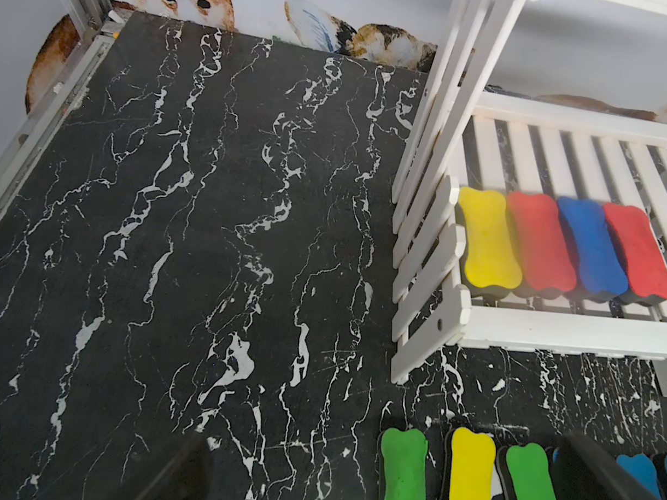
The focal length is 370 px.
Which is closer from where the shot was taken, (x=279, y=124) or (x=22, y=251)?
(x=22, y=251)

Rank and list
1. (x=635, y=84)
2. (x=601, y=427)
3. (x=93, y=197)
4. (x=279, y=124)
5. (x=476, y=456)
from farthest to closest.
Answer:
(x=635, y=84), (x=279, y=124), (x=93, y=197), (x=601, y=427), (x=476, y=456)

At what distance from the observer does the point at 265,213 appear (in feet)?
1.326

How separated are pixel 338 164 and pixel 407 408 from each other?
26.3cm

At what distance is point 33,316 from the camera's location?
1.133 ft

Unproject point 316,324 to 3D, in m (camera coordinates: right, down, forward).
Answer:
(-0.014, 0.066, 0.352)

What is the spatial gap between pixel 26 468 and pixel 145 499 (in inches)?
11.74

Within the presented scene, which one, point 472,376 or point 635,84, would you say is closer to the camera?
point 472,376

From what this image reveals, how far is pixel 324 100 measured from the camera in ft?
1.596

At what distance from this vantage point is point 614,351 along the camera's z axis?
0.201 metres

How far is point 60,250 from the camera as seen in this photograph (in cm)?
37.4

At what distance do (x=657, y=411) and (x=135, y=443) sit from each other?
1.547ft

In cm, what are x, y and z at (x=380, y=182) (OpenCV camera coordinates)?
(5.7, -7.5, 43.2)

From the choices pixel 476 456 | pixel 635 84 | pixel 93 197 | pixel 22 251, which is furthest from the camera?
pixel 635 84

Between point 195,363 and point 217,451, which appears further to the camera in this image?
point 195,363

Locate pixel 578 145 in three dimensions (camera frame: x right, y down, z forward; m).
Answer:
(0.214, -0.086, 0.293)

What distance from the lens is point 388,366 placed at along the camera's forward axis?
1.105ft

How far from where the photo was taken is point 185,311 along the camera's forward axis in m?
0.352

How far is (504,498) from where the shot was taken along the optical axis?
0.951 feet

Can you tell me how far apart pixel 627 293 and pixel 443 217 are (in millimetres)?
126

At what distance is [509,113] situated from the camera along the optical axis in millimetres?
293

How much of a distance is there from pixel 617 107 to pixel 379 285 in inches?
20.42

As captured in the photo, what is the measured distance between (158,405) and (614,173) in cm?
41.9
